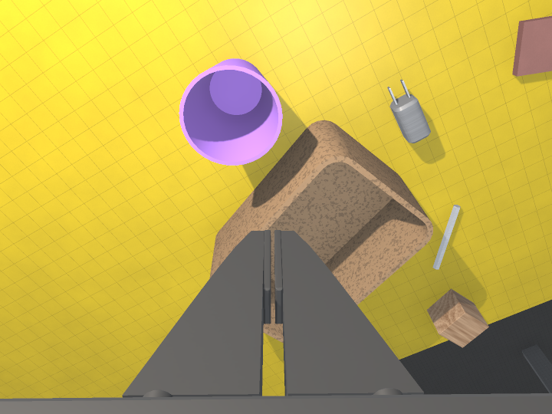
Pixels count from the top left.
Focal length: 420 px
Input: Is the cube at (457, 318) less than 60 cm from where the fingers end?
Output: yes
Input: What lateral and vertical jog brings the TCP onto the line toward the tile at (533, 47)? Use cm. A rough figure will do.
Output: 23 cm to the right, then 1 cm up
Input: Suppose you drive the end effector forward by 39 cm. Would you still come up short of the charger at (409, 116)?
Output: no
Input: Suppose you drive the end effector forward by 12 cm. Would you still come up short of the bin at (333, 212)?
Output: yes
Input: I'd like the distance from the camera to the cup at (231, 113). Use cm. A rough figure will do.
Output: 40 cm
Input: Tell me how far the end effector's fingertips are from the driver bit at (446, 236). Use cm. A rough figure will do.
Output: 40 cm
